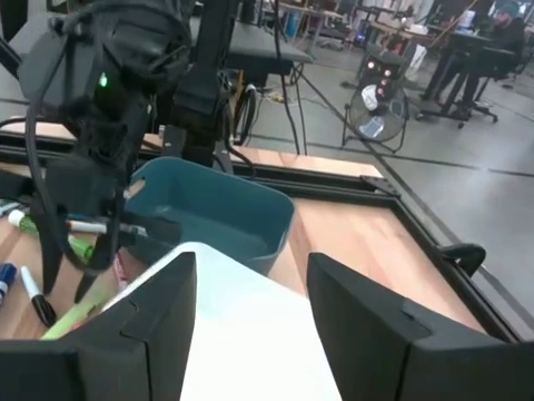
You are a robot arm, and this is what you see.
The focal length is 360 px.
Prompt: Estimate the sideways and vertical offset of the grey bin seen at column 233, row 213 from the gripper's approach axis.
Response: 0.3 in right, 5.3 in down

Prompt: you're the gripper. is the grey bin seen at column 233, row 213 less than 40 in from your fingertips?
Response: yes

